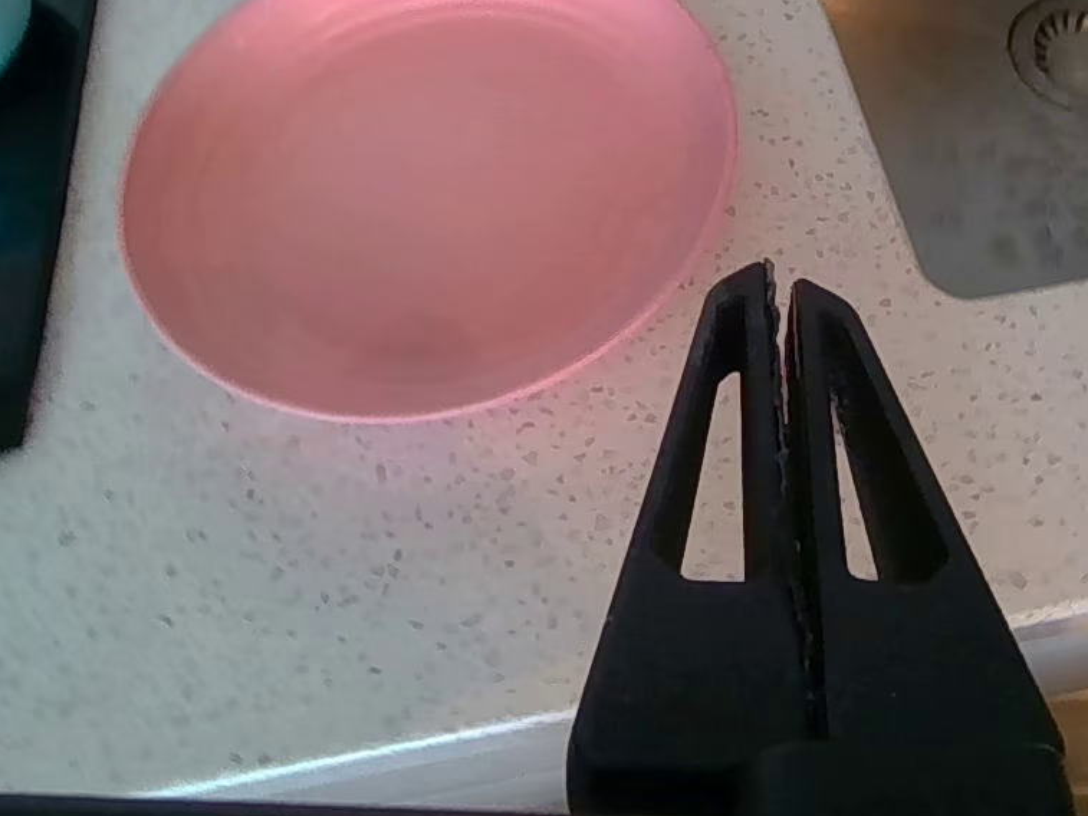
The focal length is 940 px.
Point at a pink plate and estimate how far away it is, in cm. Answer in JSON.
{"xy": [424, 164], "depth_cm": 34.6}
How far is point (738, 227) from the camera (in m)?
0.328
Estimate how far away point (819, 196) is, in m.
0.333
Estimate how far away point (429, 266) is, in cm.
32.5
